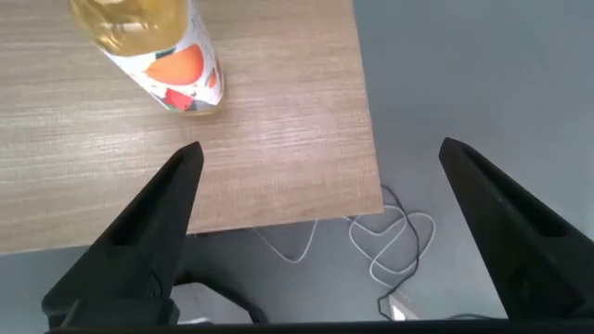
[request] What's the range from the camera to the point at (479, 54)? Reply in plain English.
[reply] The z-distance from the camera to the point at (479, 54) is 114.2 centimetres.
[request] How far back from the lens is the point at (531, 151)? Reply in plain English.
[reply] The depth of the point at (531, 151) is 107.6 centimetres.
[request] The point at (552, 33) and the point at (205, 155): which one is nearer to the camera? Reply in plain English.
[reply] Of the point at (552, 33) and the point at (205, 155), the lower depth value goes to the point at (205, 155).
